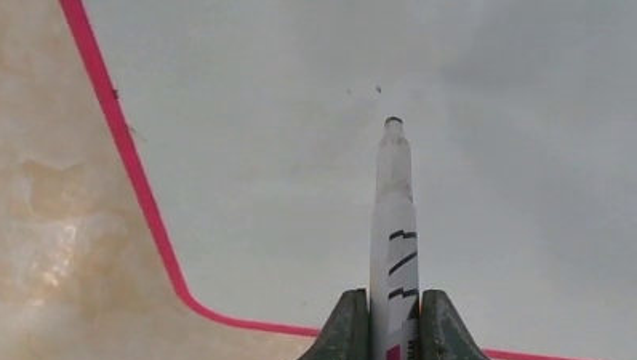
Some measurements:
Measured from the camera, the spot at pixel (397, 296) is 12.6 cm away.
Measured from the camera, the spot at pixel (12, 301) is 35.5 cm away.
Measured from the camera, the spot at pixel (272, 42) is 19.2 cm away.
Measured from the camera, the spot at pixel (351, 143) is 21.5 cm away.
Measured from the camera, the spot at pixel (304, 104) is 20.7 cm away.
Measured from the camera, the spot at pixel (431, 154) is 21.2 cm away.
